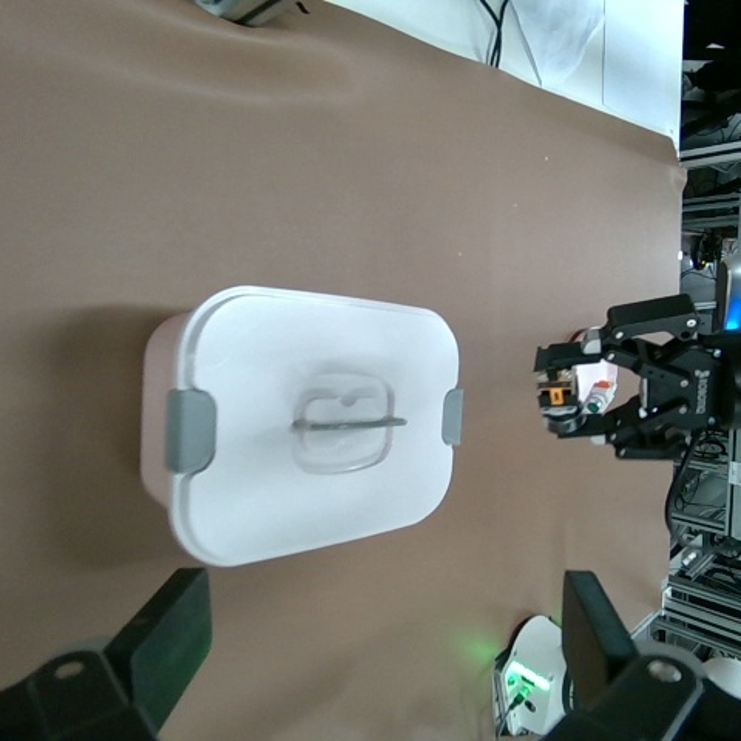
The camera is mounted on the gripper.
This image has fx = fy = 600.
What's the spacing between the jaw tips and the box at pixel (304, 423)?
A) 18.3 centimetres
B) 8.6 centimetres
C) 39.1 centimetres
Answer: C)
